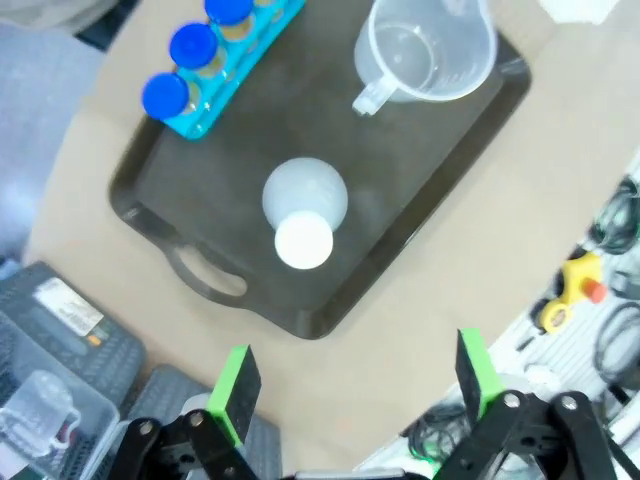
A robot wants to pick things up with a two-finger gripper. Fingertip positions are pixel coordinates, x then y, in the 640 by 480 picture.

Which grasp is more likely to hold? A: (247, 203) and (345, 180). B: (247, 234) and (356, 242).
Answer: B

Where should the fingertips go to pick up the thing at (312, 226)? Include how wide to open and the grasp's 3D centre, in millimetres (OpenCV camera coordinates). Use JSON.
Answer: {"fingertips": [[262, 228], [344, 228]], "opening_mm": 59, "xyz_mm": [-15, -13, 262]}

